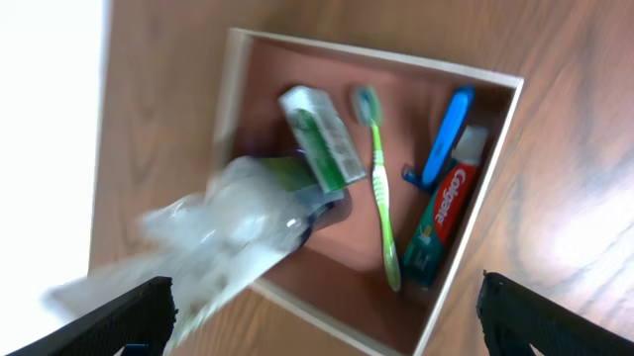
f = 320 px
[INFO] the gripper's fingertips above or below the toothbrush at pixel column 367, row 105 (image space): Below
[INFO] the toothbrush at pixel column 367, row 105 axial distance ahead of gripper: 0.208 m
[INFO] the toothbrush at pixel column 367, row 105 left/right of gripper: Right
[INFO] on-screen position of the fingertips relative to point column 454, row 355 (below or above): Above
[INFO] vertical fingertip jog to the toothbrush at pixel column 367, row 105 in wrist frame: 0.007 m up
